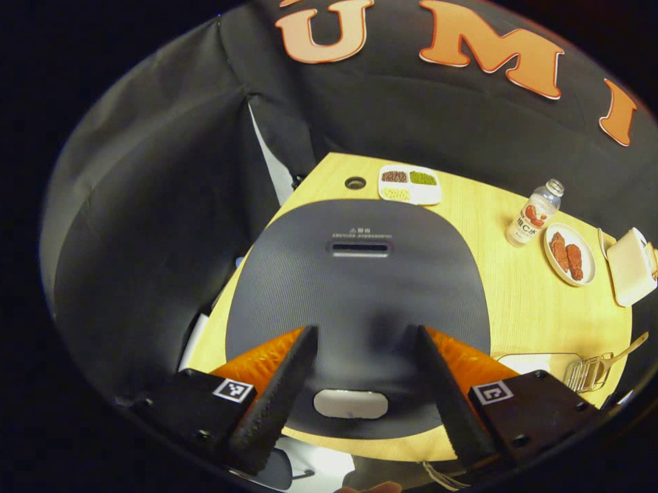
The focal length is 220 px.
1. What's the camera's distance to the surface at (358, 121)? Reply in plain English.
The picture puts the surface at (358, 121) at a depth of 58.2 centimeters.
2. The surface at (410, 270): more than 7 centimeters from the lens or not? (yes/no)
Yes.
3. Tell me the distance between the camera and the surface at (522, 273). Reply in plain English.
The surface at (522, 273) has a depth from the camera of 30.7 centimeters.
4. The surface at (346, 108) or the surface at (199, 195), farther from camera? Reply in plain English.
In this photo, of the surface at (346, 108) and the surface at (199, 195), the more distant one is the surface at (199, 195).
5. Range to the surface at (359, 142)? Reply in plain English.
The depth at the surface at (359, 142) is 65.8 centimeters.
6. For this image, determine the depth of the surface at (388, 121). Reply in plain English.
The surface at (388, 121) lies at roughly 52.7 centimeters from the camera.
